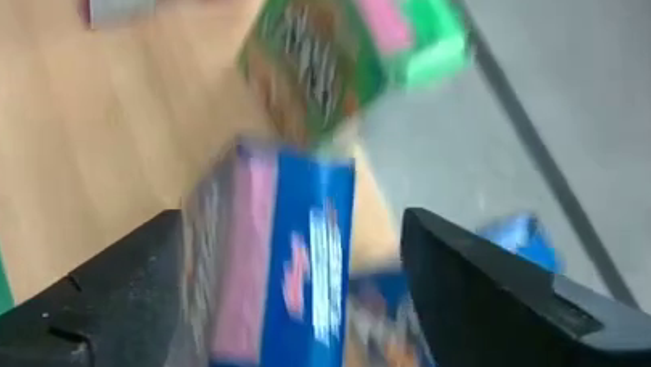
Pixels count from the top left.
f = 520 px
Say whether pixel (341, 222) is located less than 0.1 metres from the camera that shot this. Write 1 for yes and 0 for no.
0

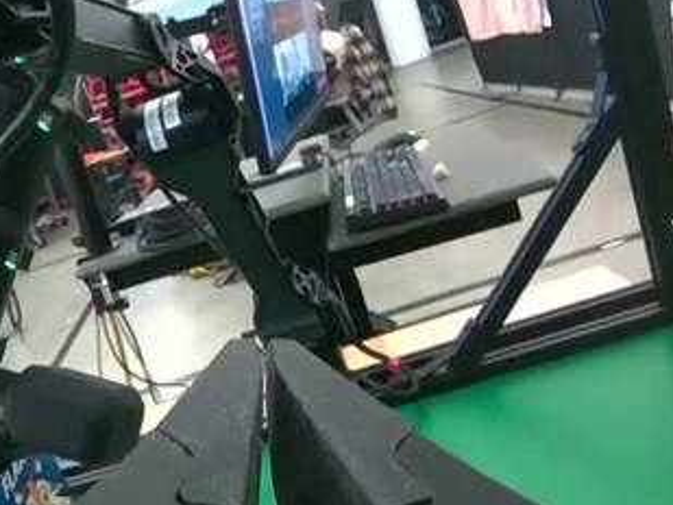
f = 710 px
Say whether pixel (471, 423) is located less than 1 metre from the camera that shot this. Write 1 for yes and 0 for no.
1

